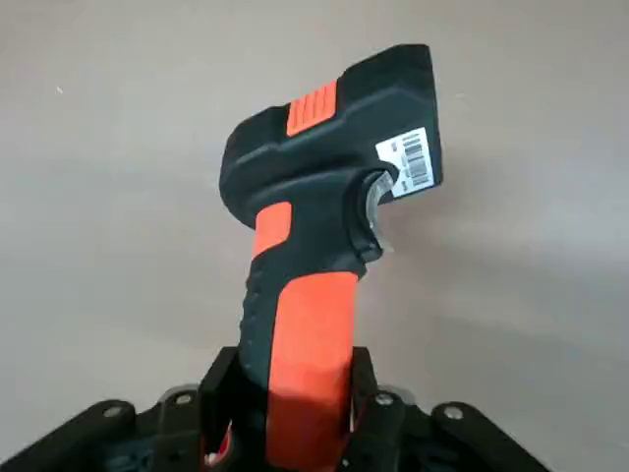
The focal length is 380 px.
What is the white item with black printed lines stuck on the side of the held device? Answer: A barcode label
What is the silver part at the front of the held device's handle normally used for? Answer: It is a trigger that is squeezed with a finger to operate the device.
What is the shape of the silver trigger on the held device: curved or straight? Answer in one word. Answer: Curved
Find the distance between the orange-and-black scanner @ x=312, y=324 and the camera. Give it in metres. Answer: 0.124
